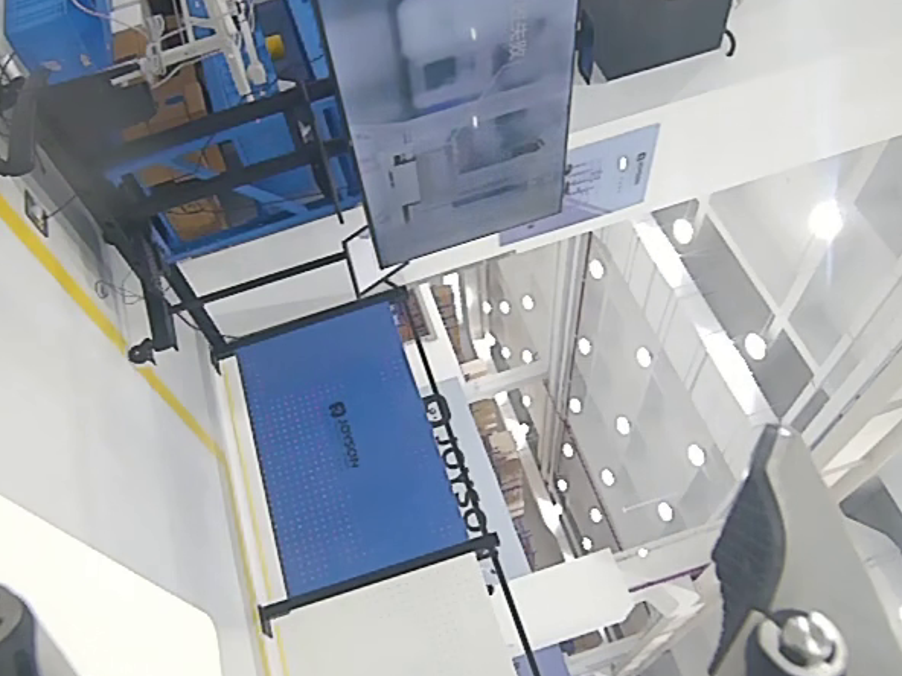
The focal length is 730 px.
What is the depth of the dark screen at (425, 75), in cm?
239.9
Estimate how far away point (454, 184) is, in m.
2.850
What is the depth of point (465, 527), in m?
3.489
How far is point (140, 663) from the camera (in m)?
0.705
